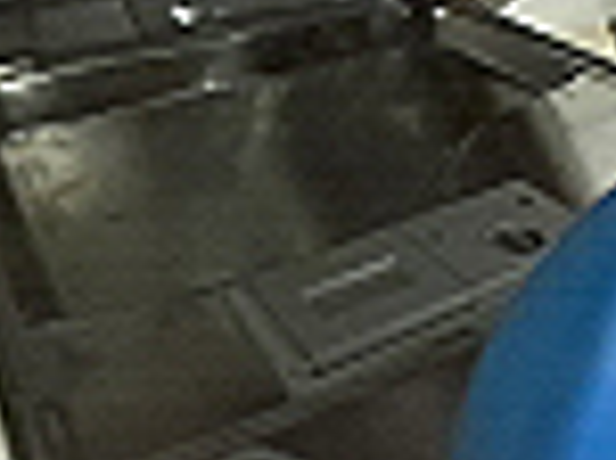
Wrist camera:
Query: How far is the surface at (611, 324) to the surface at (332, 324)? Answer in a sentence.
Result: From the surface at (611, 324) to the surface at (332, 324) it is 24.2 cm.
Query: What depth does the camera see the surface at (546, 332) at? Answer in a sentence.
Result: The estimated depth of the surface at (546, 332) from the camera is 14.5 cm.
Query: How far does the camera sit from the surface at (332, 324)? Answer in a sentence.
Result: The surface at (332, 324) lies at roughly 36.8 cm from the camera.
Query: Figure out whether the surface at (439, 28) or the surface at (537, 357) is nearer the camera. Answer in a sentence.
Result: Comparing how far the surface at (537, 357) and the surface at (439, 28) are from the camera, the nearer is the surface at (537, 357).
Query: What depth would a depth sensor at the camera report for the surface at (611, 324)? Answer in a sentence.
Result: The scene depth at the surface at (611, 324) is 13.2 cm.
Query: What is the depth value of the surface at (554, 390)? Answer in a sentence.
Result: The surface at (554, 390) sits 14.0 cm from the camera.
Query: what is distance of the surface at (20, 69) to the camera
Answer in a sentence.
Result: Looking through the camera, the surface at (20, 69) is about 67.0 cm away.
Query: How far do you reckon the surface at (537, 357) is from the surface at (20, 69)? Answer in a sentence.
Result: The surface at (537, 357) and the surface at (20, 69) are 62.6 cm apart.
